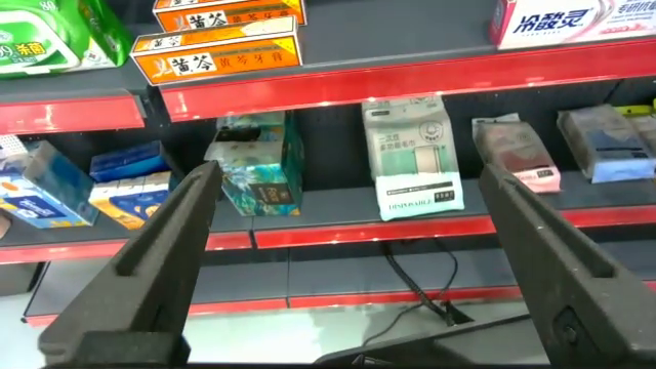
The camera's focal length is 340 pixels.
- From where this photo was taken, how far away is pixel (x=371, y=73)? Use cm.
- 37.7 cm
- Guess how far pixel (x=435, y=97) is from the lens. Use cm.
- 74.4 cm
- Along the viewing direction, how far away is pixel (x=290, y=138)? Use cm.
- 65.6 cm
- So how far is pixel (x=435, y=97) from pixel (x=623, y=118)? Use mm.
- 421 mm
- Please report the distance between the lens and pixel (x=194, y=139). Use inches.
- 30.6 in
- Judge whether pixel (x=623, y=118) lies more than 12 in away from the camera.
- Yep
